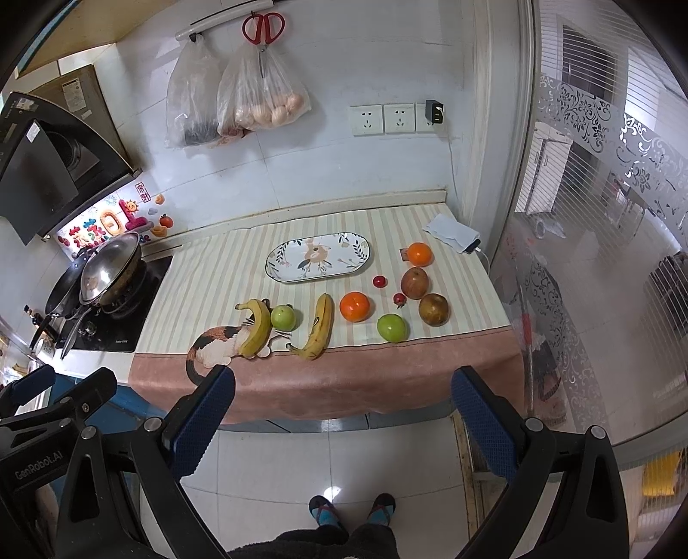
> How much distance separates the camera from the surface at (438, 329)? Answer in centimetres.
53.2 cm.
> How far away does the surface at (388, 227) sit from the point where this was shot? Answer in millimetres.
761 mm.
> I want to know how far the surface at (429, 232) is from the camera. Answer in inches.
28.5 in.
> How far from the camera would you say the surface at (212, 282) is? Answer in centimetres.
71.8 cm.
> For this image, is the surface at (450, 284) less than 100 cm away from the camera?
Yes.
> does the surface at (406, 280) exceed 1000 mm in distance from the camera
No.
